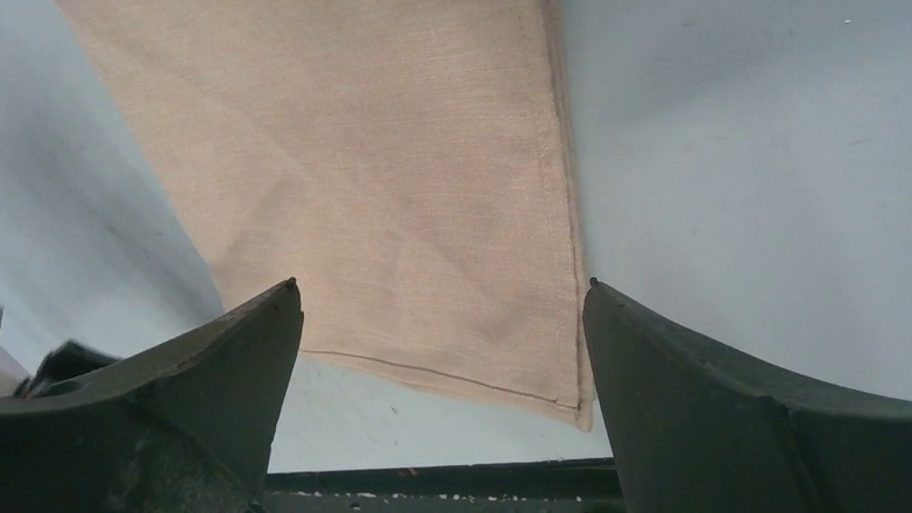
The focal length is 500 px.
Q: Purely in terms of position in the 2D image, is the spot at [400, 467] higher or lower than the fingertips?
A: lower
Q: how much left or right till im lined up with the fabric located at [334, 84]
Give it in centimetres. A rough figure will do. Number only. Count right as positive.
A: -5
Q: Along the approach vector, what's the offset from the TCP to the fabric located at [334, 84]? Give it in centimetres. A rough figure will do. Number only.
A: 11
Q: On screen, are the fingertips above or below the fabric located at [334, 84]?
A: below
